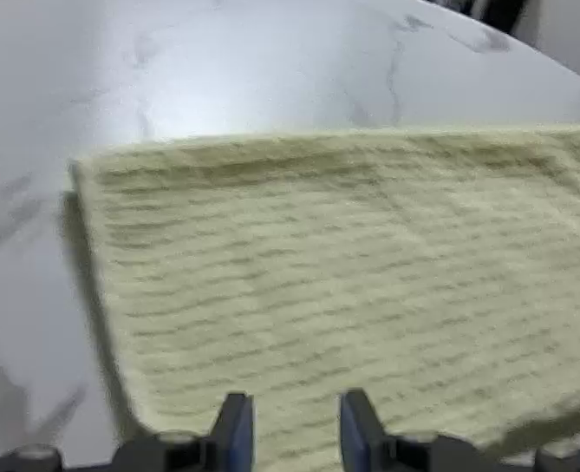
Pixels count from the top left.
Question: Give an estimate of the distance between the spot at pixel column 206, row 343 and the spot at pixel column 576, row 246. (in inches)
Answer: 7.9in

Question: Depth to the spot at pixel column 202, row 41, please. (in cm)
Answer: 38.1cm

